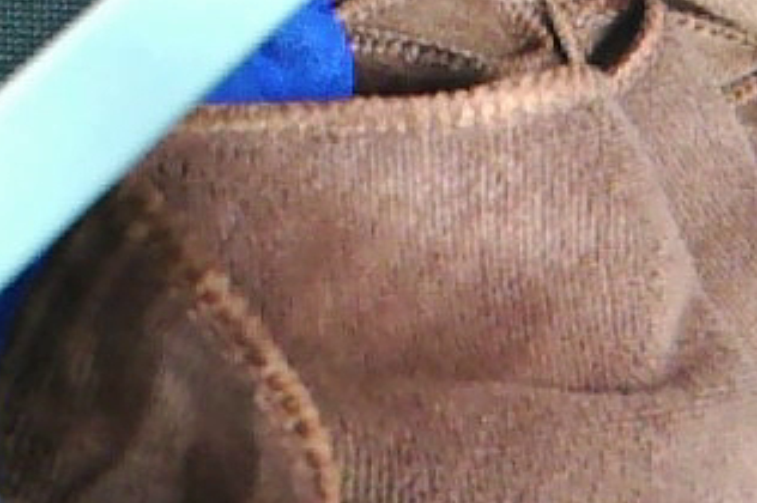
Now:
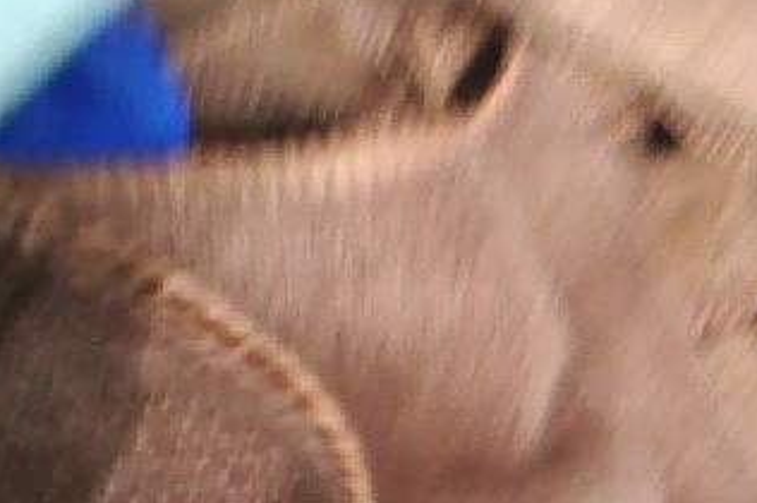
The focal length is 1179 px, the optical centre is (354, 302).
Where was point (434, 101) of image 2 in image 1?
[578, 56]
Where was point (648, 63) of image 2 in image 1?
out of view
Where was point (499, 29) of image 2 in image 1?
out of view
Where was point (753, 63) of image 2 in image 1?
out of view
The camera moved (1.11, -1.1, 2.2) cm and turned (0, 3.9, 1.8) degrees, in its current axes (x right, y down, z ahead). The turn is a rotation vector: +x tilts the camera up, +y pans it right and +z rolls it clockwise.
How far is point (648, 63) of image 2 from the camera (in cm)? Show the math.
Match in image 1: out of view, so can't triangulate
Depth ≈ 19.3 cm
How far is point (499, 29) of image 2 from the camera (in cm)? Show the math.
Match in image 1: out of view, so can't triangulate
Depth ≈ 19.8 cm
